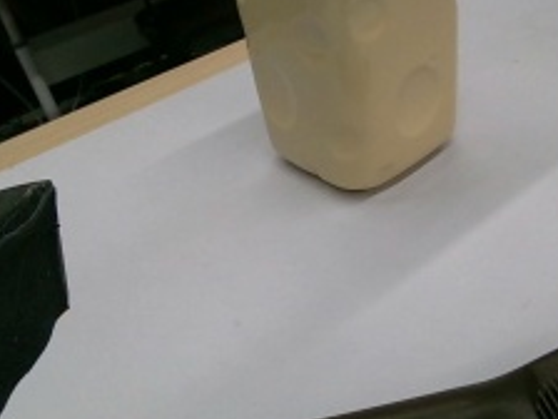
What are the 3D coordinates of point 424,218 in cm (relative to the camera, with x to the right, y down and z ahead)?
(6.7, 0.4, 24.6)

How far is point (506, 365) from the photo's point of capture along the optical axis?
18.0 centimetres

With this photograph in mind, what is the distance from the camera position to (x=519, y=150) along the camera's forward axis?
27.3 centimetres

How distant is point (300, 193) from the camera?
10.96 inches

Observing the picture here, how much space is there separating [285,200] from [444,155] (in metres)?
0.09

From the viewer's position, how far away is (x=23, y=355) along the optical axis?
3.18 inches

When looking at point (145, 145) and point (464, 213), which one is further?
point (145, 145)

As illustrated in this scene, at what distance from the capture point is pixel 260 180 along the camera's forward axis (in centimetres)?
29.5

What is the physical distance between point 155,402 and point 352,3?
0.17 m

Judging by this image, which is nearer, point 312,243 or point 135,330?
point 135,330

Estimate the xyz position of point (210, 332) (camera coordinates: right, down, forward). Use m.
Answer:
(-0.027, 0.049, 0.215)

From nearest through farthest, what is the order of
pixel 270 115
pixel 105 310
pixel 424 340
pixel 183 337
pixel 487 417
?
pixel 487 417
pixel 424 340
pixel 183 337
pixel 105 310
pixel 270 115

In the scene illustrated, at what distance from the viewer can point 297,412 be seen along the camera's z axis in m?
0.18

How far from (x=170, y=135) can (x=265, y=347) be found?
0.642 feet

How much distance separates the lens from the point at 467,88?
0.33 m

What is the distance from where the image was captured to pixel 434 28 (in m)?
0.24

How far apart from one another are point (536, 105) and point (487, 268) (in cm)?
13.5

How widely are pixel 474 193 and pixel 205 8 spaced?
113.8 centimetres

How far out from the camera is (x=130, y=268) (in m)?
0.26

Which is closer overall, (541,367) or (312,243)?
(541,367)

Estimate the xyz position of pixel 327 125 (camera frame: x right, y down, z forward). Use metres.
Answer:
(0.022, -0.038, 0.247)

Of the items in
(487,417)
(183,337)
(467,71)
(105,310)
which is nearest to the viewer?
(487,417)

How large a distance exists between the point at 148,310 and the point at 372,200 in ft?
0.38
